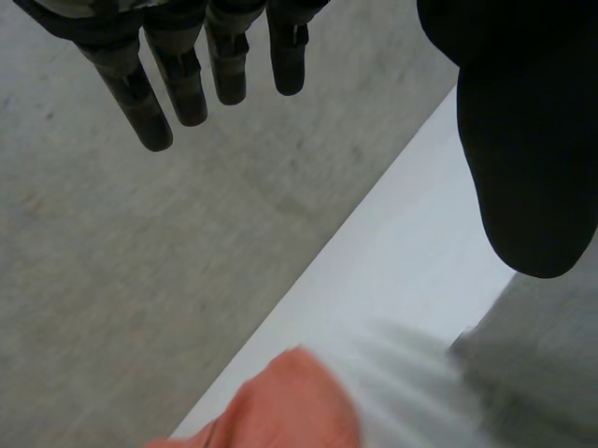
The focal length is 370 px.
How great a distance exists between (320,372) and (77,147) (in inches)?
20.53

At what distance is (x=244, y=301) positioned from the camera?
664 millimetres

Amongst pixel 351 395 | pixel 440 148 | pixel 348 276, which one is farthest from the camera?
pixel 440 148

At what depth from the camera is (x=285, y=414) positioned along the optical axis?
35.7 centimetres

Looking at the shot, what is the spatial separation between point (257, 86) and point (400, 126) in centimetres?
31.4

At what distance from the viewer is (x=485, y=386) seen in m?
0.229

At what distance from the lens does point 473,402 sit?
0.227 metres

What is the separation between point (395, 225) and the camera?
509mm

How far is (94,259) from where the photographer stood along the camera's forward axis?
591 mm

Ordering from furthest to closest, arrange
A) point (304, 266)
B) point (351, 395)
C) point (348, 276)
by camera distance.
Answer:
point (304, 266) → point (348, 276) → point (351, 395)

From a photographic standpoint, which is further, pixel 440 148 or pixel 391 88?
pixel 391 88

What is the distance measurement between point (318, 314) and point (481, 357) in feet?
0.888

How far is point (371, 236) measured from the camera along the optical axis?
54.9 cm

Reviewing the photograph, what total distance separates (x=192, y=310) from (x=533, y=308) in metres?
0.528

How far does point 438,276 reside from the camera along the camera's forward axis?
1.134 ft

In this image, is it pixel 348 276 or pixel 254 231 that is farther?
pixel 254 231

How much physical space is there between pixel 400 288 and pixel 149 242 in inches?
17.01

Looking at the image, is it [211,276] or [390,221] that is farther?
[211,276]

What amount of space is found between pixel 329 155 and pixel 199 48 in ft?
1.012

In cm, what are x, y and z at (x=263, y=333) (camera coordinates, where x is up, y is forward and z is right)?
(-18.2, 62.5, -6.3)

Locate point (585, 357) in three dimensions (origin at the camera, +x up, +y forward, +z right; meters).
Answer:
(-0.071, 0.198, 0.156)

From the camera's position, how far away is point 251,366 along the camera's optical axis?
1.809 ft

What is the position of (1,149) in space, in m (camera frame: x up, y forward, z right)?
(0.119, 0.557, -0.458)
